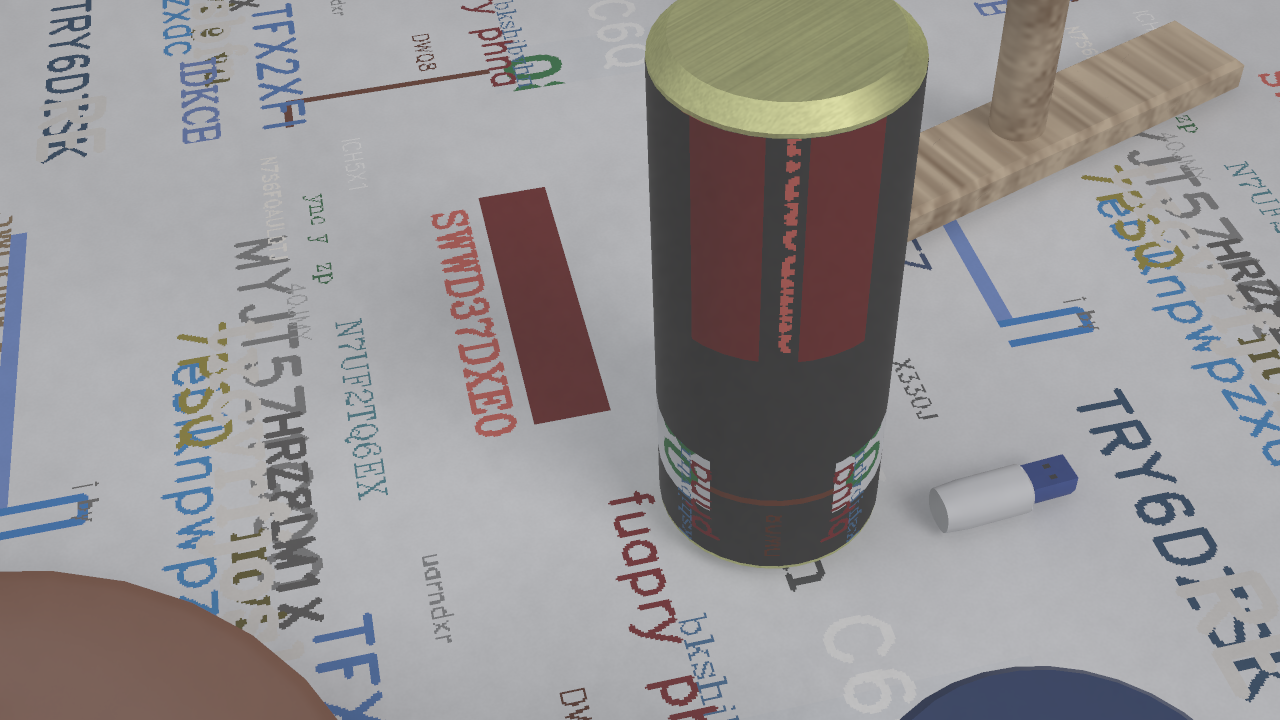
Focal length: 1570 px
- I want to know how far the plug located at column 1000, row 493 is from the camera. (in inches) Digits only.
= 14.6
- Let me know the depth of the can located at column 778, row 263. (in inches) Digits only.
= 11.7
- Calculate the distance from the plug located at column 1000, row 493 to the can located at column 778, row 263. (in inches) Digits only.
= 4.2
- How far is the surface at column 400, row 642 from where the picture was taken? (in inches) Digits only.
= 14.1
